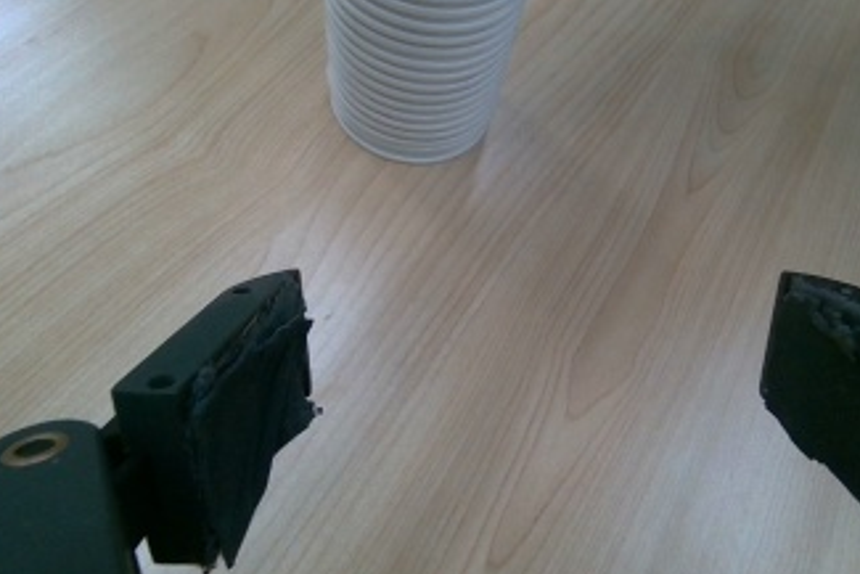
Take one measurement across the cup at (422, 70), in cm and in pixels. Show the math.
Physical size ≈ 6.8 cm
Endpoints: (329, 70), (504, 70)
Size in pixels = 504 - 329 = 175 px
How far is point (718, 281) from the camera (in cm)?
25.1
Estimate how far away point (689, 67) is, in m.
0.305
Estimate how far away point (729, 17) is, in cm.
32.9
